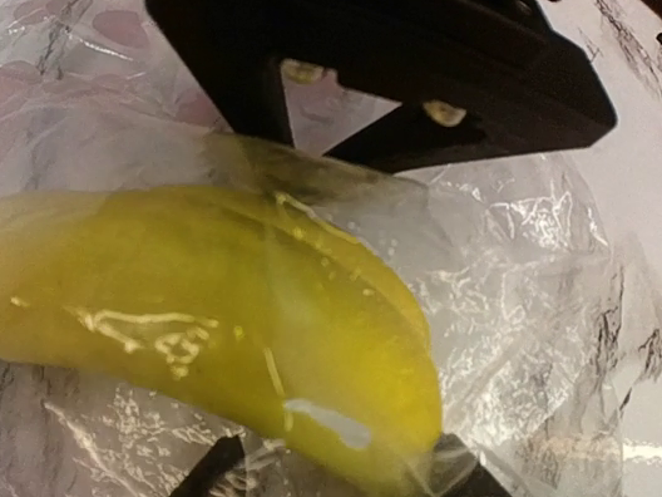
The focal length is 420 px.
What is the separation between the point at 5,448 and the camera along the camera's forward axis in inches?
4.00

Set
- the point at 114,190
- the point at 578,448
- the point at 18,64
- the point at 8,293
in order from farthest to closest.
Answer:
the point at 18,64
the point at 114,190
the point at 578,448
the point at 8,293

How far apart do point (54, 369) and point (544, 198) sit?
0.17 m

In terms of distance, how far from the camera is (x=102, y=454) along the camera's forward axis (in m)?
0.10

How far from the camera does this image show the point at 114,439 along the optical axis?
0.11 m

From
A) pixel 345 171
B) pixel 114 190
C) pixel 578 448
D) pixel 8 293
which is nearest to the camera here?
pixel 8 293

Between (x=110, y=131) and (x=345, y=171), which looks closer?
(x=345, y=171)

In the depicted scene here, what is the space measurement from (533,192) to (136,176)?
0.452ft

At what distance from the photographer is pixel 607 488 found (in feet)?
0.33

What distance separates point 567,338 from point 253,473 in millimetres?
102

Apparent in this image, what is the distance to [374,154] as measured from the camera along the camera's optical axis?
0.08m

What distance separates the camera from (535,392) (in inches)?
4.46

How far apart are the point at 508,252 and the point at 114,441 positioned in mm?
135

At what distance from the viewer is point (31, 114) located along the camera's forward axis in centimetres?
14.5

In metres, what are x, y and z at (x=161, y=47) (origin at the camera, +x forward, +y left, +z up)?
(0.156, 0.072, 0.085)

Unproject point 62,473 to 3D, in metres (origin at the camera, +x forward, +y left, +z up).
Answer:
(0.101, 0.083, -0.071)

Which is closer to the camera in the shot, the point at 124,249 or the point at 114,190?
the point at 124,249

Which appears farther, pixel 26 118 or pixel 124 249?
pixel 26 118

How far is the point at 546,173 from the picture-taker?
0.14m

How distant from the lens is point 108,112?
144 mm

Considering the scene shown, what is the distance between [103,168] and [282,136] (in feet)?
0.31

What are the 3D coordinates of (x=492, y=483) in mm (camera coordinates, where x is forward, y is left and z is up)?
(69, -31, -45)

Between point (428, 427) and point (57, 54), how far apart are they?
0.21 meters
